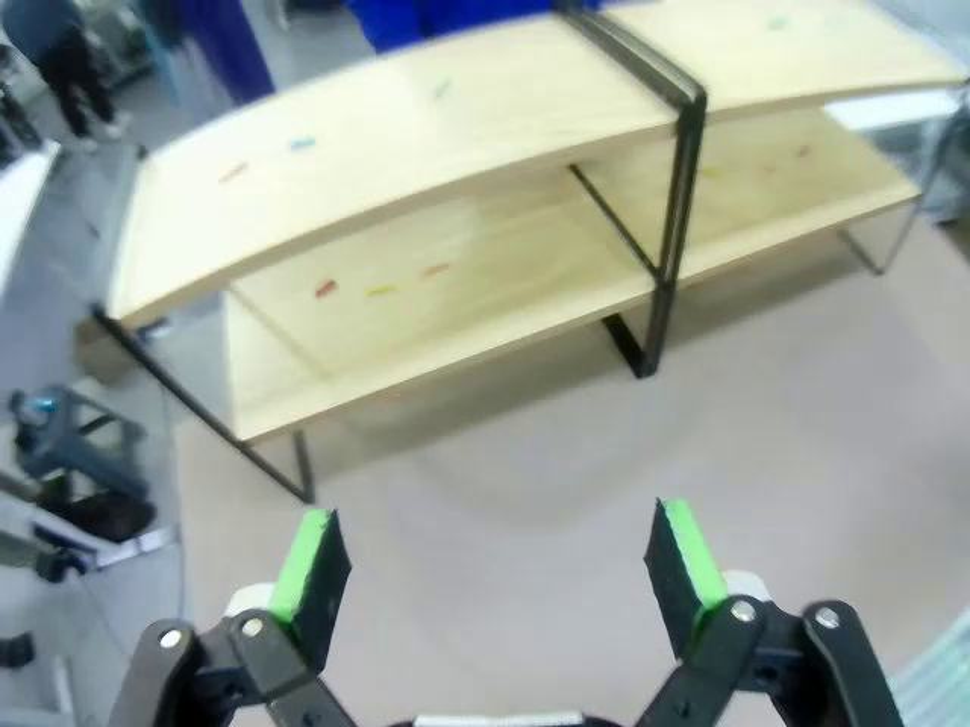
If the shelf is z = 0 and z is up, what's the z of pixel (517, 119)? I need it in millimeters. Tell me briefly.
Pixel (517, 119) is 182 millimeters above the shelf.
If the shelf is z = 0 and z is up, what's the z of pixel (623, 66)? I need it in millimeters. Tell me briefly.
Pixel (623, 66) is 183 millimeters above the shelf.
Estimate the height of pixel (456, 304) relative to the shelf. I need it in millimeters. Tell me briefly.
Measured up from the shelf, pixel (456, 304) is at 0 millimeters.
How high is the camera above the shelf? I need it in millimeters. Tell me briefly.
The camera is 388 millimeters above the shelf.
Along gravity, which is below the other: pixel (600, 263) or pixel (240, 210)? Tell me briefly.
The one that's lower is pixel (600, 263).
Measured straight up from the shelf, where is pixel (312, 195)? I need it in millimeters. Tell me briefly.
Relative to the shelf, the height of pixel (312, 195) is 184 millimeters.
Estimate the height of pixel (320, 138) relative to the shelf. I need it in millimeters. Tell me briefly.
Measured up from the shelf, pixel (320, 138) is at 184 millimeters.
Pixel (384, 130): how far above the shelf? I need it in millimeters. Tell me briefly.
Measured up from the shelf, pixel (384, 130) is at 184 millimeters.
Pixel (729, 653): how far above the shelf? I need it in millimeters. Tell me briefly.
Pixel (729, 653) is 285 millimeters above the shelf.
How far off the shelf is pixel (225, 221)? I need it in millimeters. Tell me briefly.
Measured up from the shelf, pixel (225, 221) is at 184 millimeters.
